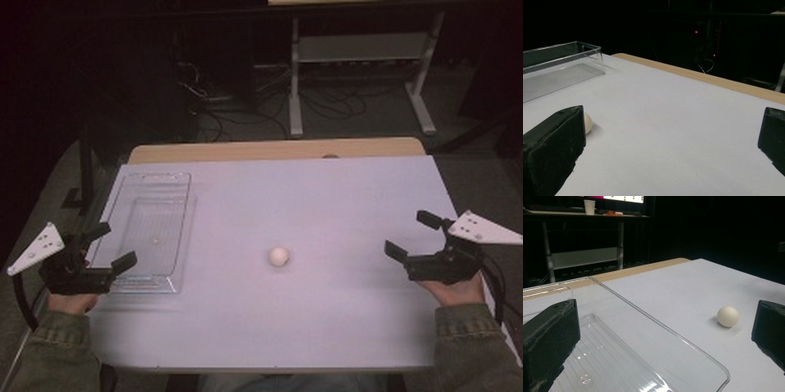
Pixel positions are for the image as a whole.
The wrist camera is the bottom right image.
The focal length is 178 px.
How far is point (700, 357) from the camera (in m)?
0.18
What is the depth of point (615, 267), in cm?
255.9
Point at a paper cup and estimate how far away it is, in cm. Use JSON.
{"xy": [590, 207], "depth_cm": 135.6}
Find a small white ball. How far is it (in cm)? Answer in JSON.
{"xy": [727, 316], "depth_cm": 33.3}
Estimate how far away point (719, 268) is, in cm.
69.1
